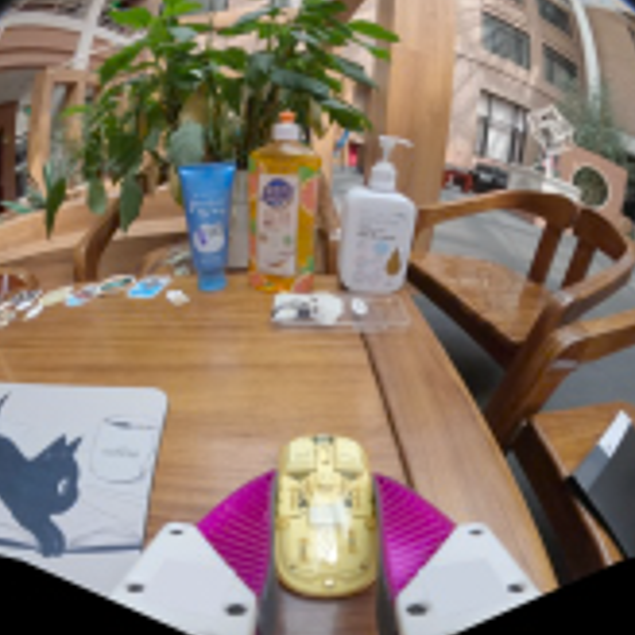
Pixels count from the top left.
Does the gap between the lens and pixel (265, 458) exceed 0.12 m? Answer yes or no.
yes
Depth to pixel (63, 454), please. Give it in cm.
18.3 cm
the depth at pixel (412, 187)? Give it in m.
1.407 m
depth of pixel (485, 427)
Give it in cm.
24.1 cm
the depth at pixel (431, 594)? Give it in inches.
2.4 in
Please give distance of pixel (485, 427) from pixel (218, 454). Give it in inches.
8.2 in
